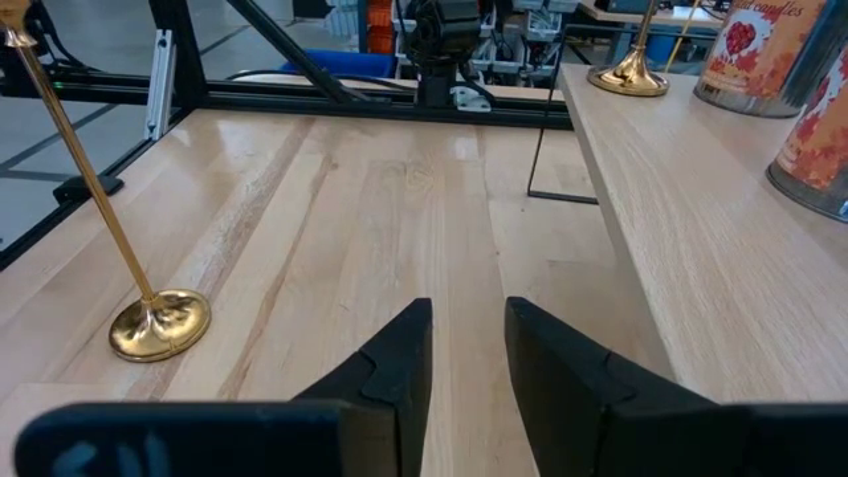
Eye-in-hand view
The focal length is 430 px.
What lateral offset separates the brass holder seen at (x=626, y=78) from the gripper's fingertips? 151 millimeters to the right.
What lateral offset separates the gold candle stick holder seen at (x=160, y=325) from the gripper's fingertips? 200 millimeters to the left.
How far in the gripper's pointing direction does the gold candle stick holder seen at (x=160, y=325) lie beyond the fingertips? ~168 millimeters.
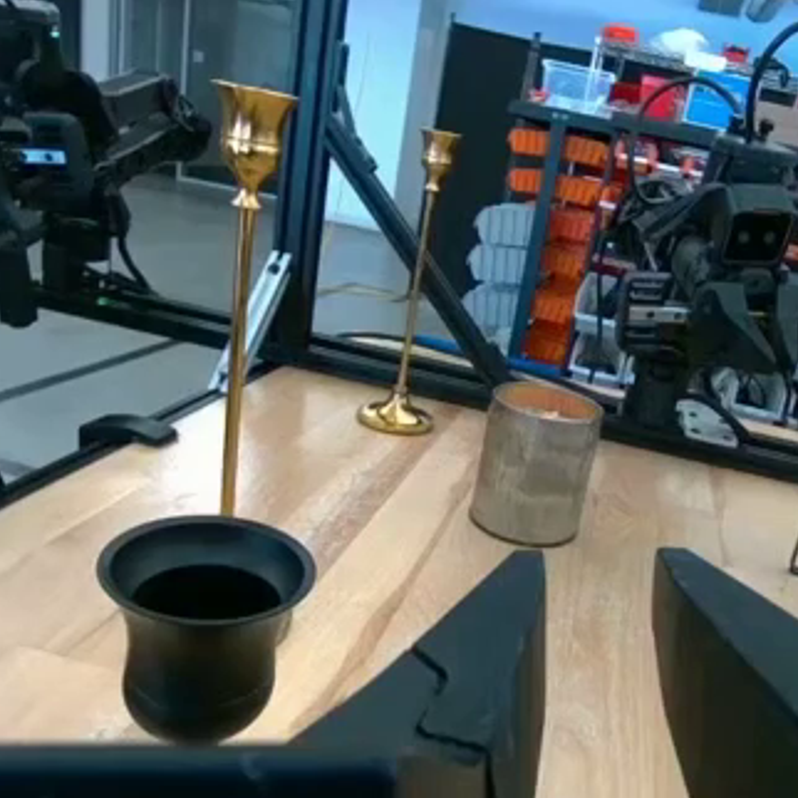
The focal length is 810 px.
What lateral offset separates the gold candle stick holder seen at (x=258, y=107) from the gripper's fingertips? 110 millimeters to the left.
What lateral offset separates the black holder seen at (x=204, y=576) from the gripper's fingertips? 66 millimeters to the left.
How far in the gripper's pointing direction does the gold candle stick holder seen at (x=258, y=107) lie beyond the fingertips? ~232 millimeters.
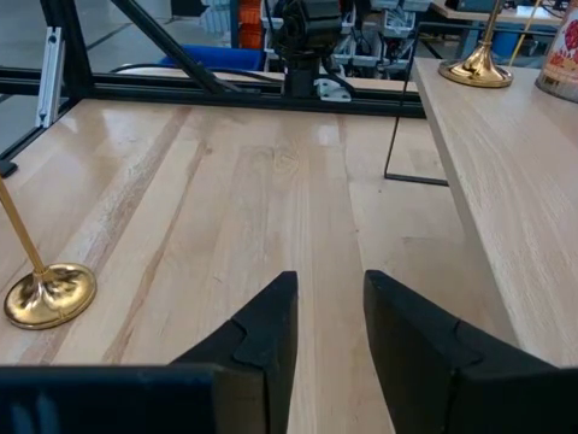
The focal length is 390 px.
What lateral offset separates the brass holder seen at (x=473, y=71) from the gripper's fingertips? 151 millimeters to the right.
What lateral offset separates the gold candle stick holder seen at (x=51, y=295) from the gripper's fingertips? 200 millimeters to the left.
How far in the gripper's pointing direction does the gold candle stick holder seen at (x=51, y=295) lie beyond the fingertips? ~168 millimeters.
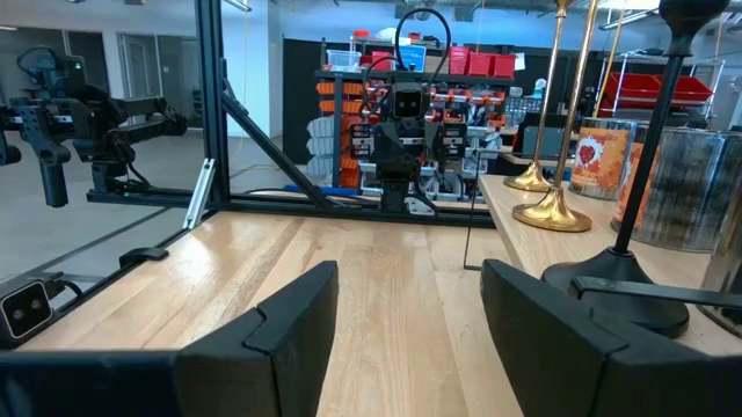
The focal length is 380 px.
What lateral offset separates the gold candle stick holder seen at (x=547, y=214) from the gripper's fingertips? 141 millimeters to the right.
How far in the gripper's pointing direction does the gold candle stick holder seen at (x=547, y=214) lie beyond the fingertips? ~210 millimeters.
